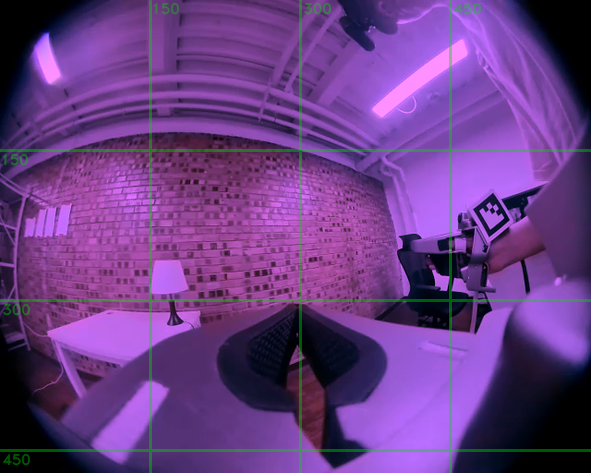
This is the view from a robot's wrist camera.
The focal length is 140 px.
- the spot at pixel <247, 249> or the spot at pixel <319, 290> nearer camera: The spot at pixel <247, 249>
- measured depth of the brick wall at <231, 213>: 1.1 m
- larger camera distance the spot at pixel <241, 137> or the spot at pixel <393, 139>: The spot at pixel <393, 139>
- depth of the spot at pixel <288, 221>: 1.3 m
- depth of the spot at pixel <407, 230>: 2.0 m
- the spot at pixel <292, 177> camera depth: 1.4 m
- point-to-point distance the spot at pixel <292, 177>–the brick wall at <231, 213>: 0.8 m
